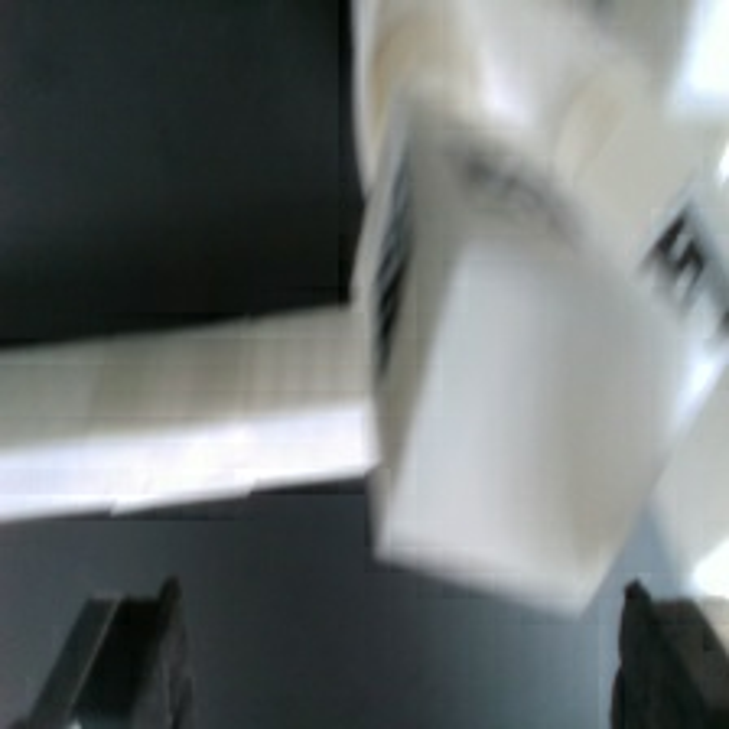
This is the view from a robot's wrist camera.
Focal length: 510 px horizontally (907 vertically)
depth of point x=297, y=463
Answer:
Roughly 180 mm
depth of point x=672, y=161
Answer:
Roughly 121 mm
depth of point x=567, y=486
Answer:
Roughly 74 mm
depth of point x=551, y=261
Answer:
Roughly 61 mm
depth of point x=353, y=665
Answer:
Roughly 296 mm
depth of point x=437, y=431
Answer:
Roughly 71 mm
